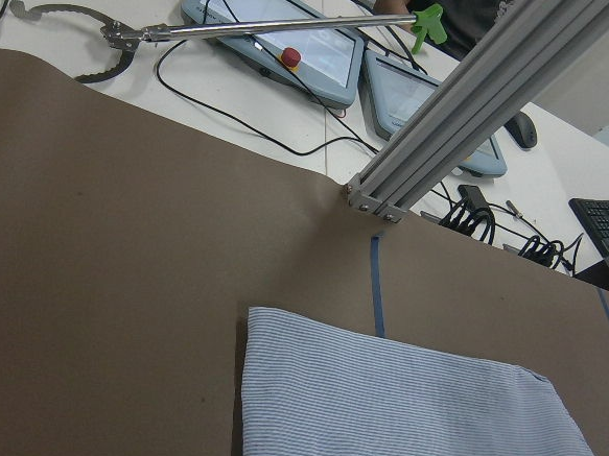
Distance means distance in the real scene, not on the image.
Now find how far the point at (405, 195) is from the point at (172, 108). 32.3 centimetres
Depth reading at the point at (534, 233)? 88.7 centimetres
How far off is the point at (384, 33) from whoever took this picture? 104.2 centimetres
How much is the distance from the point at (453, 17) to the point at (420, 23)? 44.9 centimetres
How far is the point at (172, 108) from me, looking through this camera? 62.7 centimetres
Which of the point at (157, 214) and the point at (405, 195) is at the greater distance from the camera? the point at (405, 195)
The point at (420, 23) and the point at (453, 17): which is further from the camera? the point at (453, 17)
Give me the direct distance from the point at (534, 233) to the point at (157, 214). 72.9 centimetres
